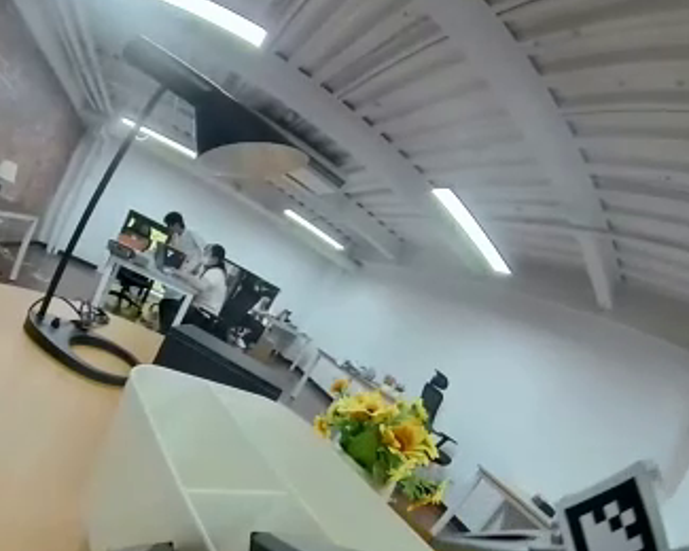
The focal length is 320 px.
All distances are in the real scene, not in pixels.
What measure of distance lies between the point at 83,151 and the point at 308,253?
4.748 metres

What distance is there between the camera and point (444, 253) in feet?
18.125

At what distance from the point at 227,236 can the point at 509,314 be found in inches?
186.17

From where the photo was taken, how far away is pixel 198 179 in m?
5.605

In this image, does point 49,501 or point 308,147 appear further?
point 308,147

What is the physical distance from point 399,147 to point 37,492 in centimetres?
393.8

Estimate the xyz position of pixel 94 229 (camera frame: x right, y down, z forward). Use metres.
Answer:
(-4.268, -1.111, 4.677)

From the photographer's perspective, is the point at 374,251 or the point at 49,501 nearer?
the point at 49,501

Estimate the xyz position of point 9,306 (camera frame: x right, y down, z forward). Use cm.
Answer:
(-56.3, 1.0, 35.8)

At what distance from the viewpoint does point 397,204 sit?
4933 mm

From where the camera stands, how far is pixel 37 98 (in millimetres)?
2776

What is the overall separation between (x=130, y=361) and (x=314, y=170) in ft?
13.837

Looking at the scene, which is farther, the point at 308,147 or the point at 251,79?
the point at 308,147

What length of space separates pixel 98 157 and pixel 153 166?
1.073 metres

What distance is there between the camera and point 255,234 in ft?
20.198

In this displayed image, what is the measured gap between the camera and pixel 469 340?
176.64 inches

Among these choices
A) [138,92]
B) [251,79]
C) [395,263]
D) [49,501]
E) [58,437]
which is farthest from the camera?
[395,263]

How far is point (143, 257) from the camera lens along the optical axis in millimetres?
2419

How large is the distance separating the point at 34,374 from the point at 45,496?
20.3cm

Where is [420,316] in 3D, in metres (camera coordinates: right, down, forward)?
(1.188, 0.605, 5.204)

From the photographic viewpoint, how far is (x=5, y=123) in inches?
89.92

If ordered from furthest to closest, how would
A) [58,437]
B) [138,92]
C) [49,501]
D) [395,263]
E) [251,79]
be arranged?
[395,263], [138,92], [251,79], [58,437], [49,501]

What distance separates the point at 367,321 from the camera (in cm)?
584.2
